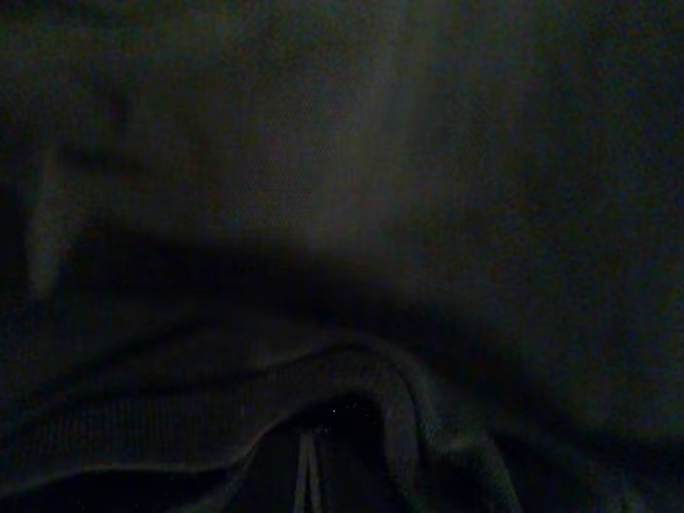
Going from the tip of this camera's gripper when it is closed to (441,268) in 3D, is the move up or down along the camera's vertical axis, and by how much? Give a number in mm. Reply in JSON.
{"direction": "up", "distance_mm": 31}

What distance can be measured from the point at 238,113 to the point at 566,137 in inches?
3.42

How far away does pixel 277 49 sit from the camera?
12.2 cm

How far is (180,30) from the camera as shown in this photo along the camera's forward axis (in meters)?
0.12

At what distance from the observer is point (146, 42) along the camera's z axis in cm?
12.2

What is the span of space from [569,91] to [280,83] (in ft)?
0.25

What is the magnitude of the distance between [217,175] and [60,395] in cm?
7.2

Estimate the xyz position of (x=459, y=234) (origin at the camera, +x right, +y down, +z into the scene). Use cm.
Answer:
(3.1, -0.6, 12.4)

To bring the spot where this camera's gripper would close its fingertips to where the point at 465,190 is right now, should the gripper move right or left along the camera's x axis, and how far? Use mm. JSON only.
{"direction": "right", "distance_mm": 39}

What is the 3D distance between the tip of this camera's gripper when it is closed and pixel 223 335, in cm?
3.9

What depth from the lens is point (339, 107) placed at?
0.12m

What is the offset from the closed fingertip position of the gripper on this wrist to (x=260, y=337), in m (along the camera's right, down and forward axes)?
(-0.015, -0.012, 0.027)

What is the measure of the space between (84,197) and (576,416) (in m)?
0.14

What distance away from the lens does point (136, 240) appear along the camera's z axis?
4.81 inches

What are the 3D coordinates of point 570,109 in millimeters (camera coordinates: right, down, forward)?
(60, -39, 125)

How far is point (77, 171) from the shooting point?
122 mm

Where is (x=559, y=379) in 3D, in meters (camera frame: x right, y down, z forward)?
(0.057, 0.033, 0.126)

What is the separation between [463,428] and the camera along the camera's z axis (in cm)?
12.4

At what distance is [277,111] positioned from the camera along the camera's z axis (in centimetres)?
12.2

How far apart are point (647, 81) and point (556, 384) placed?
0.08 metres

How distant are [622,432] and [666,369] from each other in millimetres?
20

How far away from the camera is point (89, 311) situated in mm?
121
